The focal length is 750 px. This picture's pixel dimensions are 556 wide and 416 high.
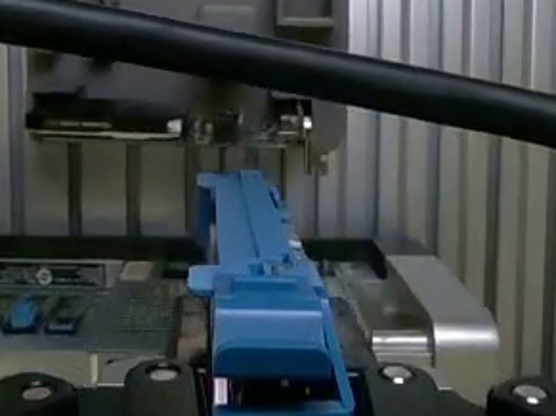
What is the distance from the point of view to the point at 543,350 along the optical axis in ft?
1.778

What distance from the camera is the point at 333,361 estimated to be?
0.390 feet

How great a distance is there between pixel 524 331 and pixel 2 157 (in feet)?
1.217

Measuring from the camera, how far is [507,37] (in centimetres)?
49.7

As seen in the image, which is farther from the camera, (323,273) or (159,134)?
(323,273)

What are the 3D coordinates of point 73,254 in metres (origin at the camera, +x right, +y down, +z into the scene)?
(-0.134, 0.031, 0.490)

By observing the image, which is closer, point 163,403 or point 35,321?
point 163,403

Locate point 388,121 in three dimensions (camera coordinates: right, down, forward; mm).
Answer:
(73, -58, 504)

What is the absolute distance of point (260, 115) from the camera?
1.504 ft

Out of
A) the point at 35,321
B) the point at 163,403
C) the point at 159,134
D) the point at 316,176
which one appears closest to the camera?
the point at 163,403

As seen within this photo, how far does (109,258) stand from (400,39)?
23.8 cm

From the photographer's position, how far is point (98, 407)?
0.112 metres

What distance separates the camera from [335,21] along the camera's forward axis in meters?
0.446

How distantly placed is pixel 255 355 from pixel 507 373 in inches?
18.26

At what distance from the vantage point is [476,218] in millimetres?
521

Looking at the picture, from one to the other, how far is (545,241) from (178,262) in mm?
246

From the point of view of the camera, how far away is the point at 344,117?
0.500 meters
